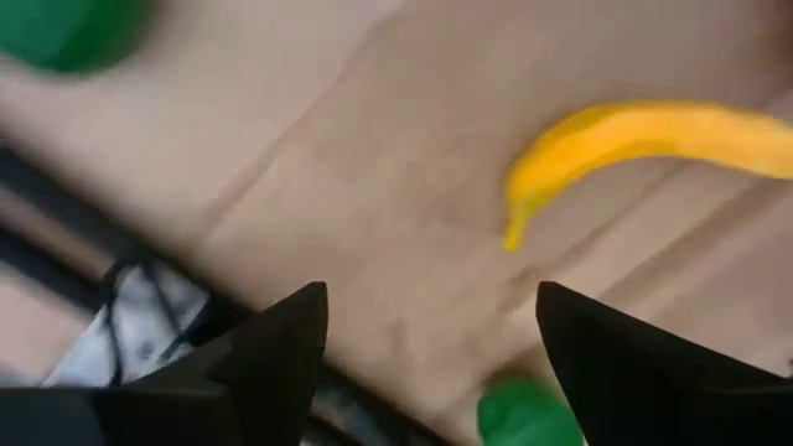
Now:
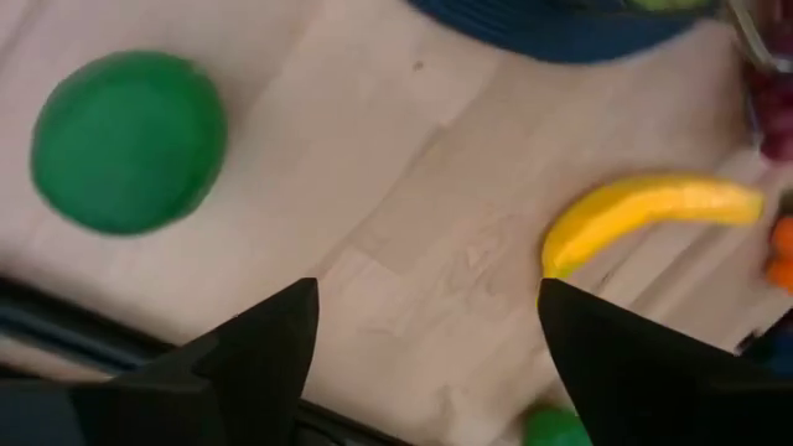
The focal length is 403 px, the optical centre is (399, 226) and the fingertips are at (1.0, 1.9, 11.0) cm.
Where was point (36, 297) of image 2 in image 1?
out of view
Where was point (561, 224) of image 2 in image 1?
[534, 150]
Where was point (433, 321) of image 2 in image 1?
[383, 245]
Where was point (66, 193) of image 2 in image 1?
out of view
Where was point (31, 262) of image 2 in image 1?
out of view
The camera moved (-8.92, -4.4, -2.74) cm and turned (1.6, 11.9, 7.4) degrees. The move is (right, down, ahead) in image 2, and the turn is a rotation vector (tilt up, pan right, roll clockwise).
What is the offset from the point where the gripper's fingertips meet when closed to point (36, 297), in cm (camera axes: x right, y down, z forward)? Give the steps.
In image 1: out of view, so can't triangulate
Depth by eye ≈ 21.3 cm
Right of the camera ≈ -19.5 cm
Down from the camera ≈ 3.8 cm
Offset = (right, down, depth) - fingertips = (-19.5, 3.8, 21.3) - (1.0, 1.9, 11.0) = (-20.5, 1.9, 10.3) cm
Between the fingers? no
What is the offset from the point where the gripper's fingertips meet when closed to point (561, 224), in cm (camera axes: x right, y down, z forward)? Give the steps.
In image 1: (534, 150)
Lens distortion: small
Corrected for the turn = (534, 150) rotated by (-1.6, -11.9, -7.4) degrees = (436, 154)
Parallax in x = 436 - 561 = -125 px
Pixels from centre = 436 - 399 = 37 px
Depth = (focal length × move right - pixels from centre × move ahead) / parallax = (403 × (-8.92) - 37 × (-2.74)) / (-125) = (-3594.76 - (-101.38)) / (-125) = -3493.38 / (-125) = 27.9 cm
Right of the camera = (x - centre x) × depth / focal length = (561 - 399) × 27.9 / 403 = 11.2 cm
Down from the camera = (y - centre y) × depth / focal length = (224 - 226) × 27.9 / 403 = -0.1 cm
Offset = (right, down, depth) - fingertips = (11.2, -0.1, 27.9) - (1.0, 1.9, 11.0) = (10.2, -2.0, 16.9) cm
Between the fingers? no
